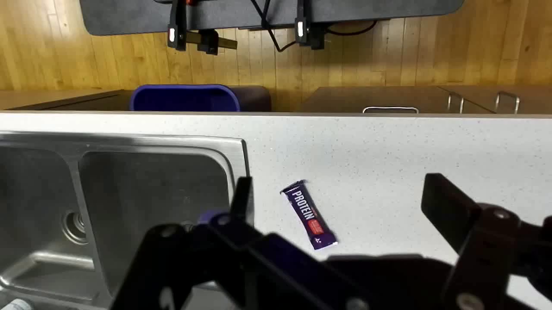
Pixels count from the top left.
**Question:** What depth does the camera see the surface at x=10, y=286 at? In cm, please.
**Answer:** 90.3 centimetres, roughly.

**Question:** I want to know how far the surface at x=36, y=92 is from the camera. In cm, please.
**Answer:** 155.9 centimetres or so.

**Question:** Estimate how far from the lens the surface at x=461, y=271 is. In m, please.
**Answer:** About 0.079 metres from the camera.

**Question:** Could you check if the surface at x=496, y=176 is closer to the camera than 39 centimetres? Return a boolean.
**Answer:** False

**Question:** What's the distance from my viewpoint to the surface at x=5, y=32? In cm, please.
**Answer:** I'd say 167.6 centimetres.

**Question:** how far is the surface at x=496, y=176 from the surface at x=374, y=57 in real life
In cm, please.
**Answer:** Looks like 89.3 centimetres.

